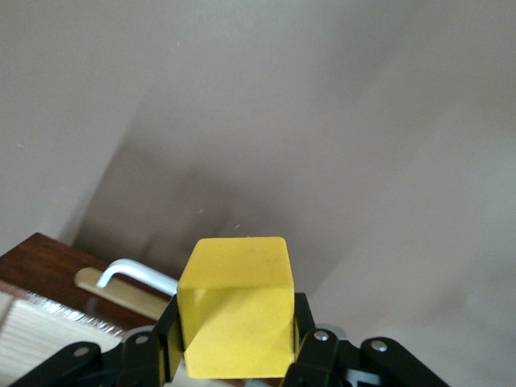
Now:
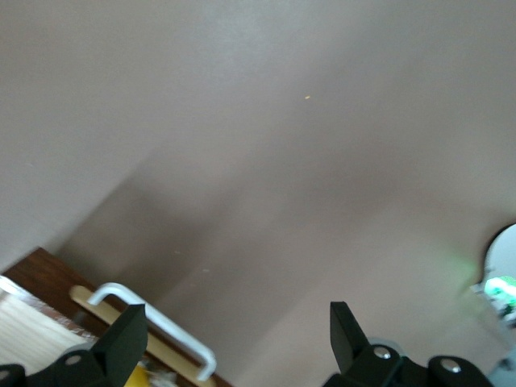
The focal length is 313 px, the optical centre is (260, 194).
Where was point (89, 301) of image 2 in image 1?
[98, 285]
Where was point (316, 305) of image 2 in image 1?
[374, 245]
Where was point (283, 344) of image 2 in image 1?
[342, 292]
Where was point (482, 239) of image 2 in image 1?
out of view
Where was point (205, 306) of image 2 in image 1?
hidden
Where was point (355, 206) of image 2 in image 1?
[408, 117]
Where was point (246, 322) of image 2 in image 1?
[295, 274]
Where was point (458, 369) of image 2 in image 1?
on the gripper
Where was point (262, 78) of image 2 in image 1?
out of view
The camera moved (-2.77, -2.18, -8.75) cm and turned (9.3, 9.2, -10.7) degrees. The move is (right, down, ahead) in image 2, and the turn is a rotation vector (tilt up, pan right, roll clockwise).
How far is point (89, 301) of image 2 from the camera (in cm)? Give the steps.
In image 1: (98, 285)
Lens distortion: small
With the camera's turn undone = (98, 285) rotated by (-9.3, -9.2, 10.7) degrees = (-7, 314)
Disparity in x = -7 - 89 = -96 px
Pixels from centre = -7 - 260 = -267 px
Depth = (focal length * move right - pixels from centre * move ahead) / disparity = (313 * (-2.77) - (-267) * (-8.75)) / (-96) = (-867.01 - 2336.25) / (-96) = -3203.26 / (-96) = 33.4 cm
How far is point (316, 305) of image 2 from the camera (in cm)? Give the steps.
In image 1: (374, 245)
Lens distortion: small
With the camera's turn undone = (374, 245) rotated by (-9.3, -9.2, 10.7) degrees = (308, 312)
Disparity in x = 308 - 316 = -8 px, too small to triangulate
Estimated depth ~ 56.8 cm
